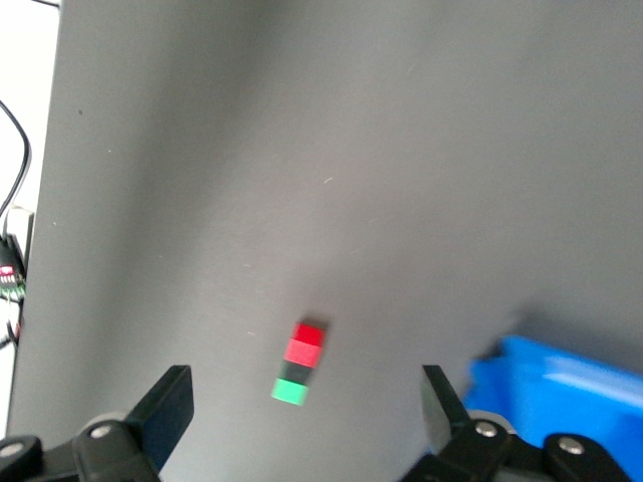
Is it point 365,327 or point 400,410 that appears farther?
point 400,410

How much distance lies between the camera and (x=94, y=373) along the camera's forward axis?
554 millimetres

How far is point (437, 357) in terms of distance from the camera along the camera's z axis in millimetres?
516

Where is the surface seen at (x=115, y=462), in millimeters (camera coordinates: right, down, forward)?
(-48, 50, 88)

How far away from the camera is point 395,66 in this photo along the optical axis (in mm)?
384

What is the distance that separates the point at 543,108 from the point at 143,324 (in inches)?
21.25

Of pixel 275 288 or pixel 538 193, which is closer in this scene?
pixel 538 193

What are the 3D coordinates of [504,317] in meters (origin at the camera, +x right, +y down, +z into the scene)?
(0.228, 0.095, 0.488)

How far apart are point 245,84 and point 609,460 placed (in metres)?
0.400

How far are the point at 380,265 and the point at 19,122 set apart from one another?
437 millimetres

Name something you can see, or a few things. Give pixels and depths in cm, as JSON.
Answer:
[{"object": "red cube", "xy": [306, 346], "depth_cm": 48.4}]

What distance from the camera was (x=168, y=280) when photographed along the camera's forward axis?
0.488 meters

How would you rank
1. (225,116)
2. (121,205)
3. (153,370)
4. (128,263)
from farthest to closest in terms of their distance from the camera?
(153,370), (128,263), (121,205), (225,116)

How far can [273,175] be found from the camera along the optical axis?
43.1 cm

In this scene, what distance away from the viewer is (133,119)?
41.4cm

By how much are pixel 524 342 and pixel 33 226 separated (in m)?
0.611

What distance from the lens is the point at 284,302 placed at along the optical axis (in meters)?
0.494

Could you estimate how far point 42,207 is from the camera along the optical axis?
0.454 m
